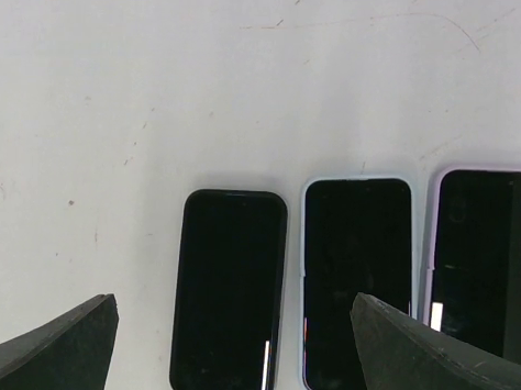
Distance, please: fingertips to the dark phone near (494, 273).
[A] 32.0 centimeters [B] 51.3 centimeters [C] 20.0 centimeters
[C] 20.0 centimeters
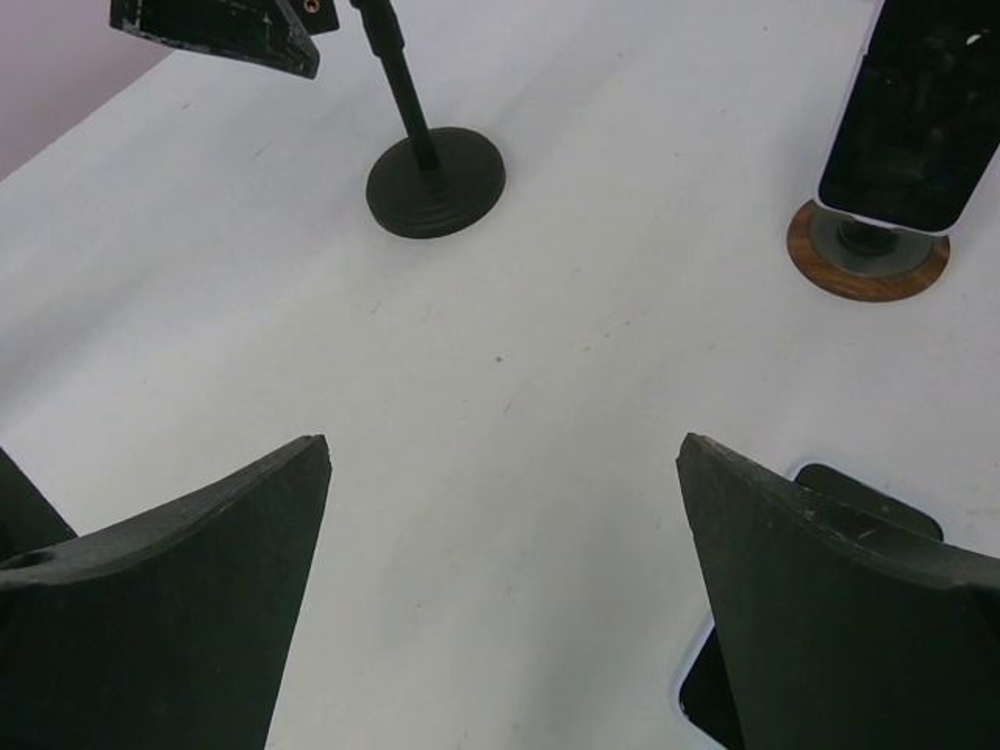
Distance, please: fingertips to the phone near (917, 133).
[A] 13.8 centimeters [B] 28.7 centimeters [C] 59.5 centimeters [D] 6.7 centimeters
[B] 28.7 centimeters
